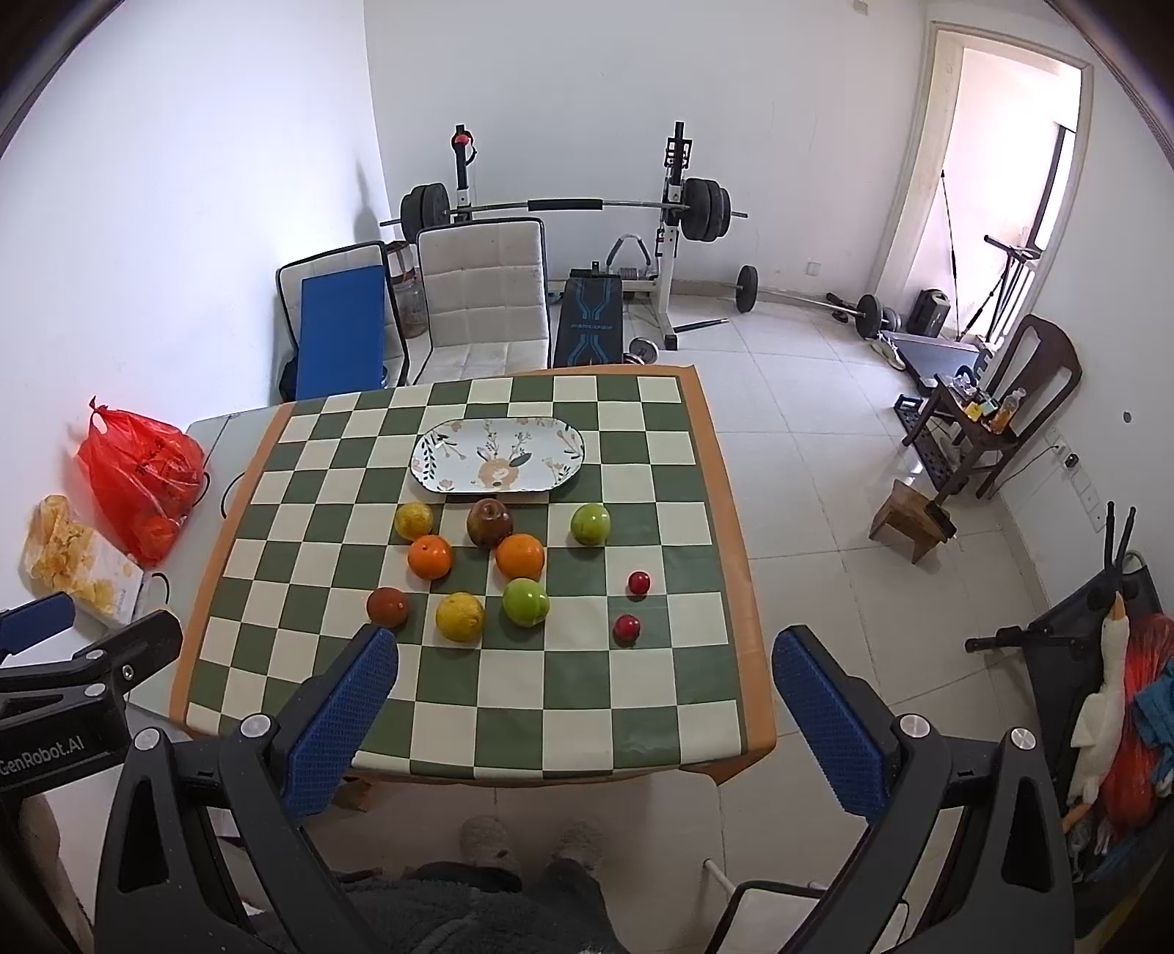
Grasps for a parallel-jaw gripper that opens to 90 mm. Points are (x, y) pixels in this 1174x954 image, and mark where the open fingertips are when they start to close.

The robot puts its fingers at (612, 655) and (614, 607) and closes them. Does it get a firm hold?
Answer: No

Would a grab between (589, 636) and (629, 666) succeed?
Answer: No

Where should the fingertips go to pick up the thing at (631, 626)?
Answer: [[605, 625], [646, 636]]

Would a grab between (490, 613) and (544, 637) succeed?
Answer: No

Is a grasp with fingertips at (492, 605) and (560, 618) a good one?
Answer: Yes

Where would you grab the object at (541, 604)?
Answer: [[498, 613], [555, 599]]

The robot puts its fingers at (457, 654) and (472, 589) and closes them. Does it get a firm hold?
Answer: Yes

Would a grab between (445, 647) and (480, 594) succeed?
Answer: Yes

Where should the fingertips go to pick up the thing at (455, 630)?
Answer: [[435, 637], [489, 604]]

